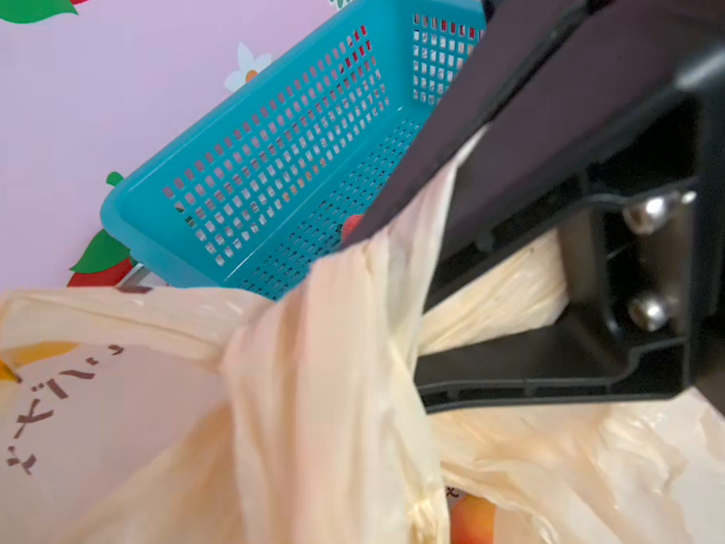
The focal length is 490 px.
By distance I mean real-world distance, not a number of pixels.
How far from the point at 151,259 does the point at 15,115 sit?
17.8cm

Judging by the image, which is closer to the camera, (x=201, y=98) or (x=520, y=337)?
(x=520, y=337)

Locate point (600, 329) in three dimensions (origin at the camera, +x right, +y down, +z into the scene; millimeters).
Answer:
(46, 11, 88)

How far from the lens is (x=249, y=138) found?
0.456m

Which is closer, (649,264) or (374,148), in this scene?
(649,264)

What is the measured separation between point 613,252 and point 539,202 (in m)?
0.021

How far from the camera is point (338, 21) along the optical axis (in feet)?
1.618

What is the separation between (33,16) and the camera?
0.415 metres

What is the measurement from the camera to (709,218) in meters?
0.065

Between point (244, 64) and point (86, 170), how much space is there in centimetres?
18.5

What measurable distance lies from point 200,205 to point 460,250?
0.394m

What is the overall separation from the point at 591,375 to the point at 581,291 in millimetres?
15

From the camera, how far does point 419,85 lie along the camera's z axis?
0.543 meters

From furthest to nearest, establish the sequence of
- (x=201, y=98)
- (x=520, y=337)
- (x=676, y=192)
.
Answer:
(x=201, y=98) → (x=520, y=337) → (x=676, y=192)

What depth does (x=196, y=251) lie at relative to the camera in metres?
0.440

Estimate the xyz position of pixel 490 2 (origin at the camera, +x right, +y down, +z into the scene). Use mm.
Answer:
(29, -55, 110)

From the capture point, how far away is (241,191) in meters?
0.464

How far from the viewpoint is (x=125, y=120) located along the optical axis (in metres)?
0.485

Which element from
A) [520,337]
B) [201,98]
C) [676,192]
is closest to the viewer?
[676,192]

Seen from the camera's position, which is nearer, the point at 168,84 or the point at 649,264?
the point at 649,264

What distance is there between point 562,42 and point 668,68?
2.4 centimetres

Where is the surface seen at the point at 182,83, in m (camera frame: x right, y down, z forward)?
(-0.165, -0.163, 0.515)

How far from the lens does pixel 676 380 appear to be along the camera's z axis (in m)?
0.087
